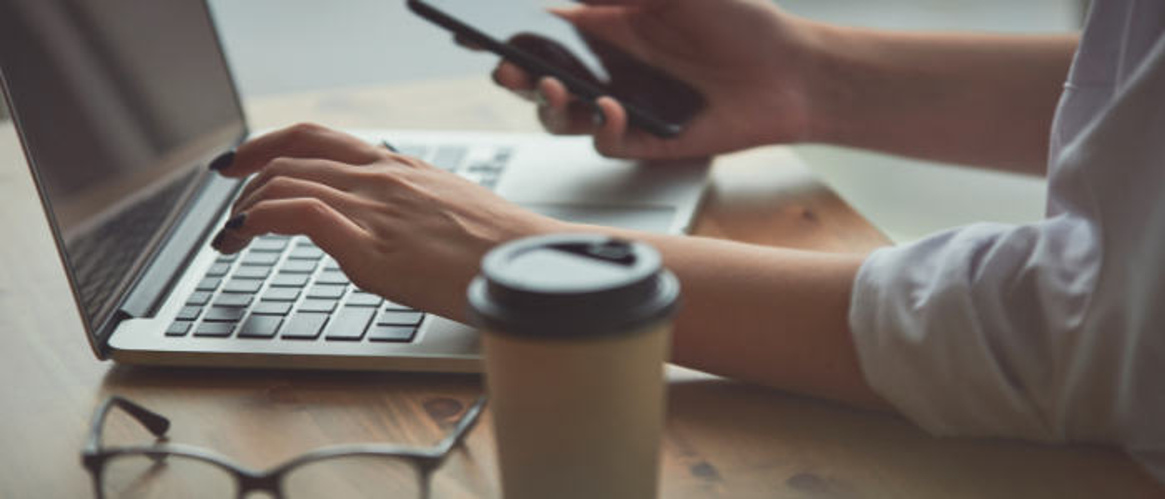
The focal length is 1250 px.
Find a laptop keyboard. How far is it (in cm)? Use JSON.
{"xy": [313, 281], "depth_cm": 79.5}
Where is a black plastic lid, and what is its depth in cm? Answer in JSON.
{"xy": [571, 286], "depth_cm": 50.0}
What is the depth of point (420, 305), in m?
0.72
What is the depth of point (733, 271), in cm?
71.4
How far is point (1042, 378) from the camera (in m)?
0.65
